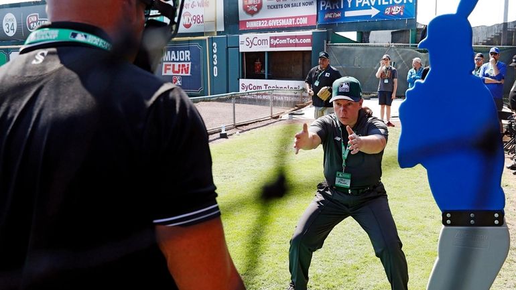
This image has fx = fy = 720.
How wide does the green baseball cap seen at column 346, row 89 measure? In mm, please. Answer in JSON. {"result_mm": 182}
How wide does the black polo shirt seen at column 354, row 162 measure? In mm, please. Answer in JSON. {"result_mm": 515}
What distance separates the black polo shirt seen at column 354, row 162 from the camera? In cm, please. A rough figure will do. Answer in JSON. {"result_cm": 440}
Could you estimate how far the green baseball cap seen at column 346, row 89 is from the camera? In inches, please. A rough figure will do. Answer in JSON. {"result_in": 175}
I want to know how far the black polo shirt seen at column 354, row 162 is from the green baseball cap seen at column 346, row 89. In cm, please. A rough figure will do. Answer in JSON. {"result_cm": 45}
